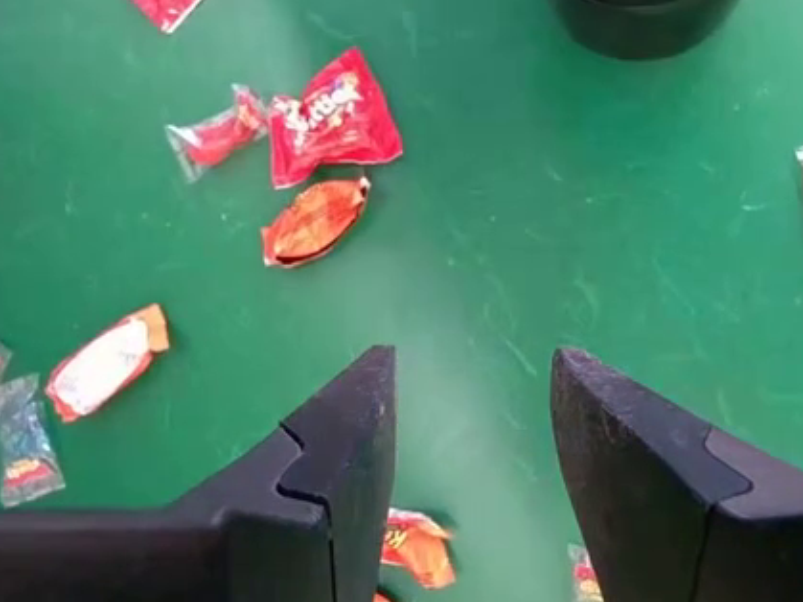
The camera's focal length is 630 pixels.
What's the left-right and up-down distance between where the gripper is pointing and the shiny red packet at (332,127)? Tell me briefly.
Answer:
7.1 centimeters left and 0.8 centimeters up, then it's aligned.
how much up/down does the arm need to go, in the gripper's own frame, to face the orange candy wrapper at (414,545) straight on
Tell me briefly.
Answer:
18.1 centimeters down.
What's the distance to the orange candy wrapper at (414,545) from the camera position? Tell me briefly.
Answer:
That's 31.3 centimeters.
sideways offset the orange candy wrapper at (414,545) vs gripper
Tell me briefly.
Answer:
Something like 1.9 centimeters left.
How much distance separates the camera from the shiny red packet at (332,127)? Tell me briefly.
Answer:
Approximately 37.6 centimeters.
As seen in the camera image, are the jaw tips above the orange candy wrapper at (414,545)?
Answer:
Yes.
